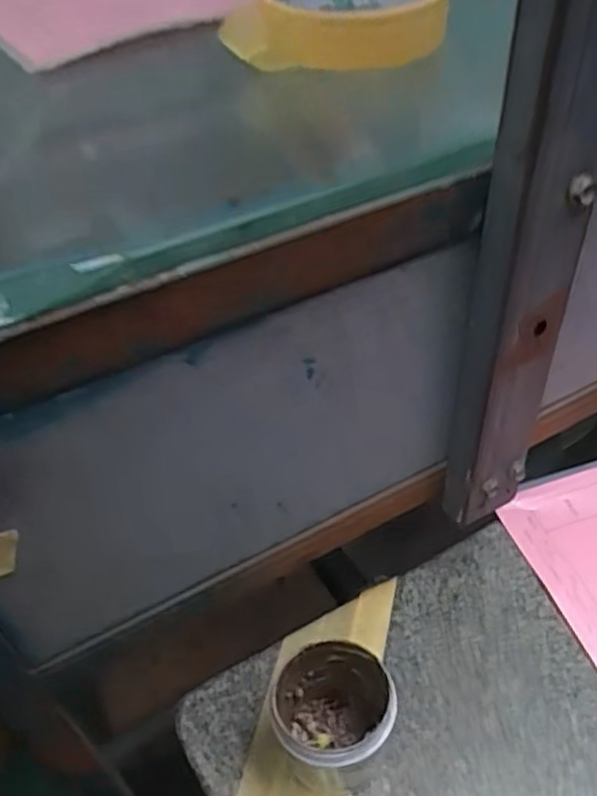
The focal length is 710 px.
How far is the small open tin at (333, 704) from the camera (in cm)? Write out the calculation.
Opposite edges: (336, 640), (336, 770)
Physical size ≈ 6.2 cm
Apparent size = 770 - 640 = 130 px
Depth = focal length × physical size / apparent size = 710 × 6.2 / 130 = 33.9 cm
